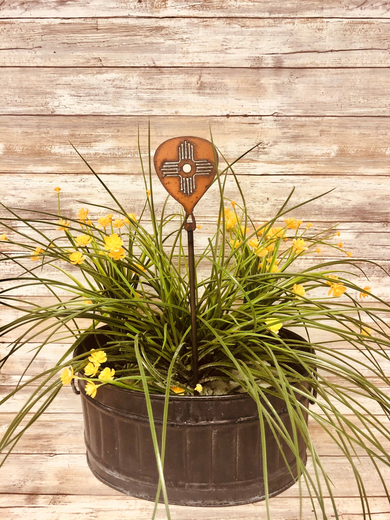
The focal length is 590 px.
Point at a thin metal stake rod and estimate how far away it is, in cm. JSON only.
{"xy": [193, 305], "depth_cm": 69.8}
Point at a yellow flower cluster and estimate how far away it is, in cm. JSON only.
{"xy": [94, 370], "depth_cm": 70.6}
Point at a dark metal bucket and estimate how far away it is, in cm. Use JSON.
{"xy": [189, 444], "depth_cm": 75.1}
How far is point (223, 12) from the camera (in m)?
1.025
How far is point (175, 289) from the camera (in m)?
0.836
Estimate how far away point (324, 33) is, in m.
1.034
